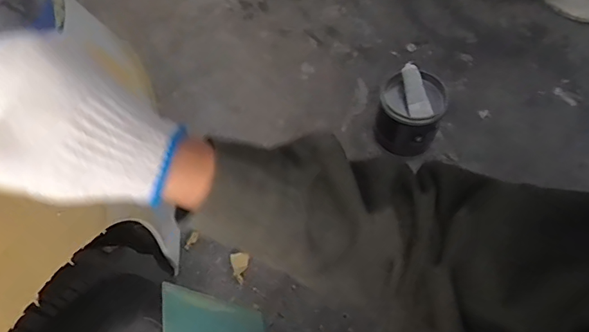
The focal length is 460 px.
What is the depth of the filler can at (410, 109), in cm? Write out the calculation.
Edges: (425, 71), (391, 153)
True size ≈ 21.0 cm
Size in the image = √((425 - 391)² + (153 - 71)²) = 89 px
Distance from the camera = focal length · true size / size in the image = 460 · 21.0 / 89 = 108.5 cm
